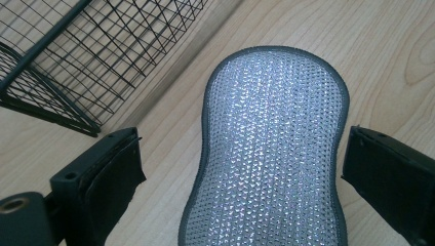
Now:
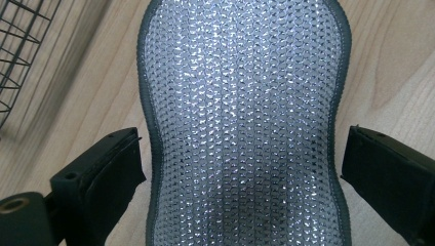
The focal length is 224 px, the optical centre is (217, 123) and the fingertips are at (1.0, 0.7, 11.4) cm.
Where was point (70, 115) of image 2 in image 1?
[148, 124]
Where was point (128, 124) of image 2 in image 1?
[187, 136]
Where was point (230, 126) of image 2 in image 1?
[260, 142]
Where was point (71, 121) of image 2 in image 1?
[147, 128]
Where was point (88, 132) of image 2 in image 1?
[156, 138]
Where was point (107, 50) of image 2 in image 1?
[184, 87]
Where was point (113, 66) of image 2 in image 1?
[185, 97]
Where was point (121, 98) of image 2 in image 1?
[185, 118]
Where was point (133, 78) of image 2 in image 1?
[197, 106]
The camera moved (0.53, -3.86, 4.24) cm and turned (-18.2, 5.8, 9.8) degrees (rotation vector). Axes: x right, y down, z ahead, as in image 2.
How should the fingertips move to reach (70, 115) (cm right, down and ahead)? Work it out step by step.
Match in image 1: (148, 124)
Lens distortion: small
Corrected for the turn = (148, 124) rotated by (18.2, -5.8, -9.8) degrees = (114, 65)
Shift in y = 65 − 115 = -50 px
Pixels from centre = 65 − 123 = -58 px
Depth = (focal length × move down − pixels from centre × move ahead) ÷ shift = (224 × (-3.86) − (-58) × 4.24) ÷ (-50) = (-864.64 − (-245.92)) ÷ (-50) = -618.72 ÷ (-50) = 12.4 cm
Right of the camera ≈ -8.3 cm
Down from the camera ≈ -0.4 cm
From the fingertips = (right, down, depth) − fingertips = (-8.3, -0.4, 12.4) − (1.0, 0.7, 11.4) = (-9.3, -1.1, 1.0) cm
If I closed now, would that point be between the fingertips? no
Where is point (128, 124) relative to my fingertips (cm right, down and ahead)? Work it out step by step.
Match in image 1: (187, 136)
Lens distortion: small
Corrected for the turn = (187, 136) rotated by (18.2, -5.8, -9.8) degrees = (159, 71)
Shift in y = 71 − 124 = -53 px
Pixels from centre = 71 − 123 = -52 px
Depth = (focal length × move down − pixels from centre × move ahead) ÷ shift = (224 × (-3.86) − (-52) × 4.24) ÷ (-53) = (-864.64 − (-220.48)) ÷ (-53) = -644.16 ÷ (-53) = 12.2 cm
Right of the camera = (x − centre x) × depth ÷ focal length = (128 − 217) × 12.2 ÷ 224 = -4.8 cm
Down from the camera = (y − centre y) × depth ÷ focal length = (124 − 123) × 12.2 ÷ 224 = 0.1 cm
From the fingertips = (right, down, depth) − fingertips = (-4.8, 0.1, 12.2) − (1.0, 0.7, 11.4) = (-5.8, -0.6, 0.8) cm
If I closed now, would that point be between the fingertips? no
